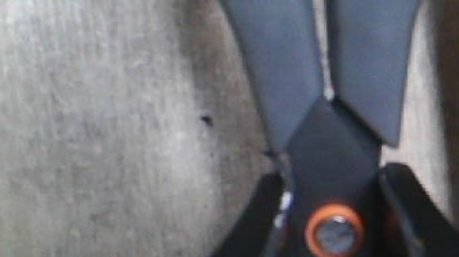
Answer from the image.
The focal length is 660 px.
range to the scissors from gripper tips (inches) = 0.4
